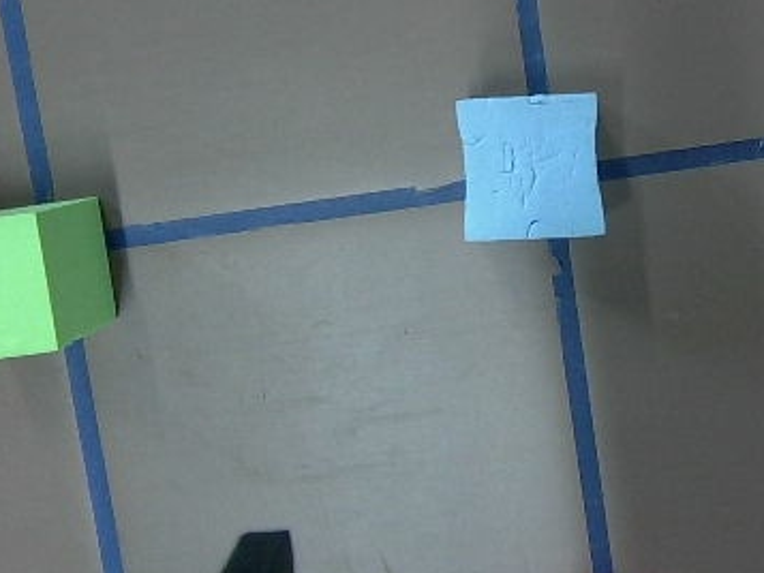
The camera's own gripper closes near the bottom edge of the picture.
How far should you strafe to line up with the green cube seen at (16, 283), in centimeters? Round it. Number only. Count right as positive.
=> -23
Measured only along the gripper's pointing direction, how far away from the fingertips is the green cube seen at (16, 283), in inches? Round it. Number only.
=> 11
